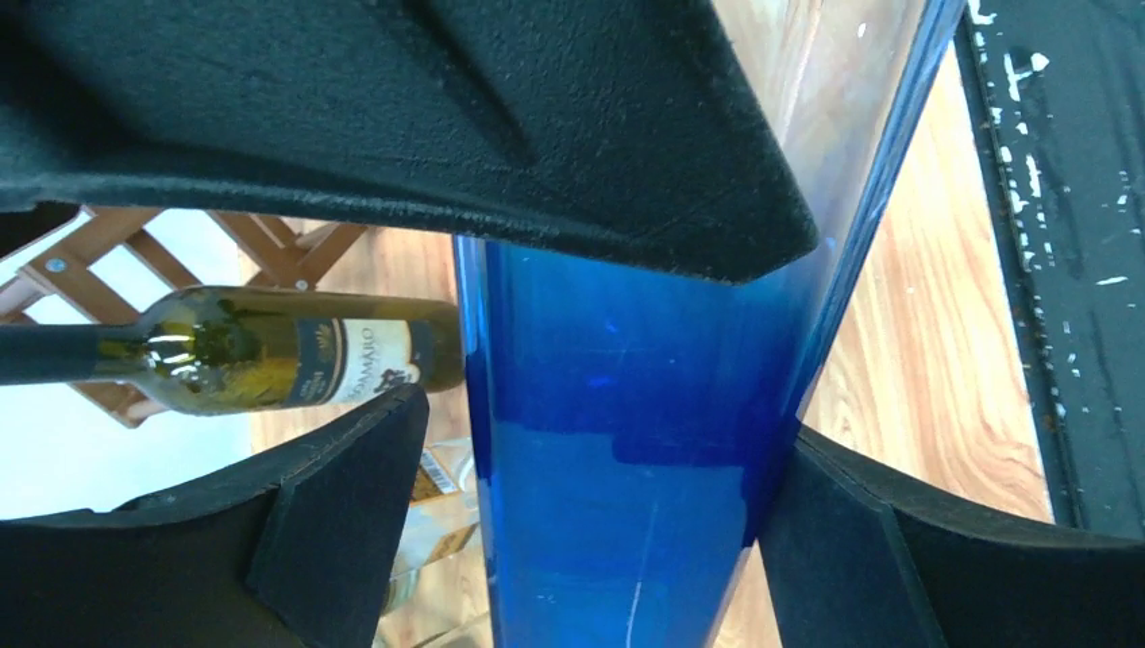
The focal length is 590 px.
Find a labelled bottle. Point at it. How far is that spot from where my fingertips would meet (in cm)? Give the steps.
Where the fingertips would meet: pixel (580, 402), depth ≈ 14.9 cm
Labelled bottle: pixel (228, 350), depth ≈ 30.8 cm
Forward = object depth - fingertip depth = 30.8 - 14.9 = 15.9 cm
Right of the fingertips ≈ -18.8 cm
Down from the fingertips ≈ -0.8 cm
Distance = √(forward² + right² + down²) = √(15.9² + (-18.8)² + (-0.8)²) = 24.6 cm
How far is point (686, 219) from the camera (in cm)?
6.5
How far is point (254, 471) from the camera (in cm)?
9.0
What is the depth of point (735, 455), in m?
0.10
